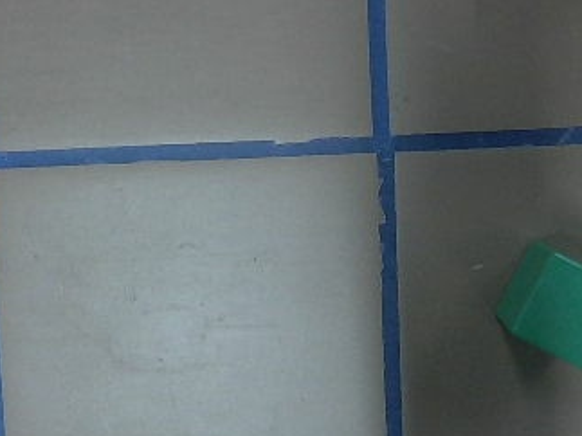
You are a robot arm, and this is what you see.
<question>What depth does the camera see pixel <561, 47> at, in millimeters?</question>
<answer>470 millimeters</answer>
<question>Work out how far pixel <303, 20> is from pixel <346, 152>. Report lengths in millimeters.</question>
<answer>79 millimeters</answer>
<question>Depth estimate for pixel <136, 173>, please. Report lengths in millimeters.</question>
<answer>491 millimeters</answer>
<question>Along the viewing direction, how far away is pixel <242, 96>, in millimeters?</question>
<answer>482 millimeters</answer>
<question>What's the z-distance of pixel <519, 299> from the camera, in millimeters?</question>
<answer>452 millimeters</answer>
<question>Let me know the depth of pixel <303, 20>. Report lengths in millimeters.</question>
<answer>476 millimeters</answer>
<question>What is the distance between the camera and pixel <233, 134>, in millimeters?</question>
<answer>485 millimeters</answer>
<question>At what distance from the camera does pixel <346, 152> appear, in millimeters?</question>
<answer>483 millimeters</answer>
